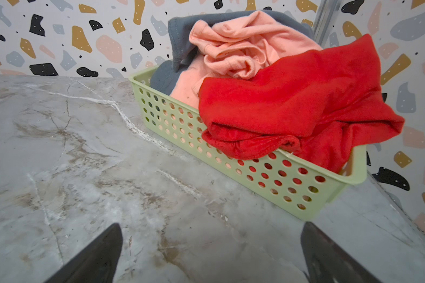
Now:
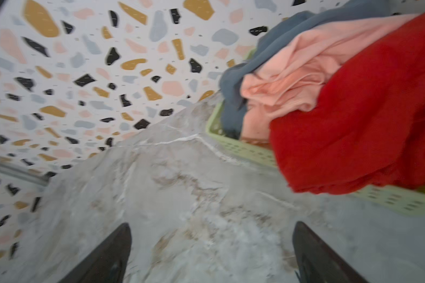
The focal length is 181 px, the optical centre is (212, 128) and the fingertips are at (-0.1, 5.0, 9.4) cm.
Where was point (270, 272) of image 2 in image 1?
[132, 265]
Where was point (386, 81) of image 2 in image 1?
[311, 74]
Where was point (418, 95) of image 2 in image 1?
[330, 88]
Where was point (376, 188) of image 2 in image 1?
[289, 156]
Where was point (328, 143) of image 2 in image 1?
[255, 102]
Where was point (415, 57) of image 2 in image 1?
[333, 65]
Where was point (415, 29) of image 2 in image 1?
[334, 51]
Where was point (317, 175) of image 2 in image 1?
[240, 116]
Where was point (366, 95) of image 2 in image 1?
[295, 77]
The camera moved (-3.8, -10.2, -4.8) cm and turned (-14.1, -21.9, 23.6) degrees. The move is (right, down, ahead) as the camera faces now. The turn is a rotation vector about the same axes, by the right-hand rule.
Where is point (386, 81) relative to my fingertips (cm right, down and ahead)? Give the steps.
Same point in image 1: (311, 74)
Lens distortion: small
Corrected for the turn = (311, 74) rotated by (14.1, 21.9, -23.6) degrees = (397, -90)
Disparity in y = -90 - 81 = -171 px
Pixels from centre = -90 - 128 = -218 px
Depth = (focal length * move down - pixels from centre * move ahead) / disparity = (181 * (-10.2) - (-218) * (-4.8)) / (-171) = (-1846.2 - 1046.4) / (-171) = -2892.6 / (-171) = 16.9 cm
Right of the camera: about 16.3 cm
Down from the camera: about -4.1 cm
Offset = (right, down, depth) - fingertips = (16.3, -4.1, 16.9) - (-0.1, 5.0, 9.4) = (16.4, -9.1, 7.5) cm
Between the fingers? no
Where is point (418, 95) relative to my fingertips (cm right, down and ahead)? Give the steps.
Same point in image 1: (330, 88)
Lens distortion: small
Corrected for the turn = (330, 88) rotated by (14.1, 21.9, -23.6) degrees = (443, -91)
Disparity in y = -91 - 95 = -186 px
Pixels from centre = -91 - 128 = -219 px
Depth = (focal length * move down - pixels from centre * move ahead) / disparity = (181 * (-10.2) - (-219) * (-4.8)) / (-186) = (-1846.2 - 1051.2) / (-186) = -2897.4 / (-186) = 15.6 cm
Right of the camera: about 17.8 cm
Down from the camera: about -2.7 cm
Offset = (right, down, depth) - fingertips = (17.8, -2.7, 15.6) - (-0.1, 5.0, 9.4) = (17.9, -7.7, 6.2) cm
Between the fingers? no
